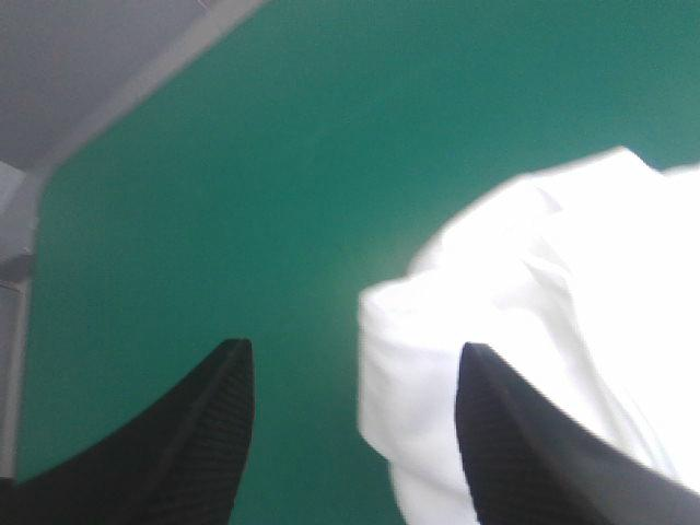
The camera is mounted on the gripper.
Let me know the depth of the T-shirt located at (547, 296). Answer in a sentence.
I'd say 232 mm.
what is distance between the T-shirt located at (547, 296) and point (650, 387)
Answer in a sentence.
That's roughly 53 mm.
Depth of point (48, 302) from the viewer? Answer in a sentence.
I'd say 448 mm.
What's the range from the camera to point (650, 387)? Answer in a sentence.
That's 193 mm.
In terms of distance to the camera, which is greater: point (466, 328) or point (161, 415)? Answer in a sentence.
Point (466, 328) is further.
Tell me the distance from the viewpoint to point (478, 356). Answer in a sentence.
The depth is 110 mm.
